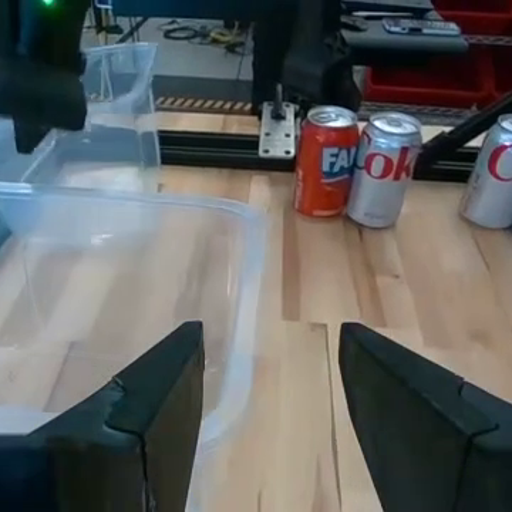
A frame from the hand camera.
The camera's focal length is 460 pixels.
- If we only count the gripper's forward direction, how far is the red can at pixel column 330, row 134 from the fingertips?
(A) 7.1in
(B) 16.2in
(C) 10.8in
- B
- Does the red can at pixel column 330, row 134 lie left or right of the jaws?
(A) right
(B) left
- A
